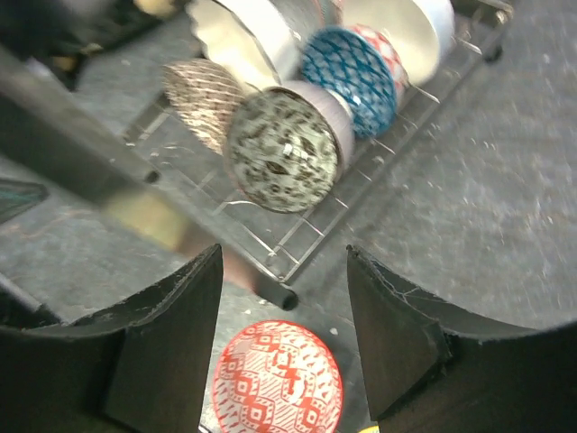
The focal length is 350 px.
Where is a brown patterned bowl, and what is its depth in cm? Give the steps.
Location: (203, 92)
Endpoints: (174, 63), (229, 122)
Apparent size = √((229 − 174)² + (122 − 63)²) = 81 px
Real size ≈ 7.7 cm
Distance from the camera = focal length × real size ÷ apparent size = 350 × 7.7 ÷ 81 = 33.3 cm
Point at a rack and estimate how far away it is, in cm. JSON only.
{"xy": [279, 244], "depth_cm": 41.1}
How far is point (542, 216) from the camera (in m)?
0.355
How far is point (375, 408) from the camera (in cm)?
10.4
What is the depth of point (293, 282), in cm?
39.3
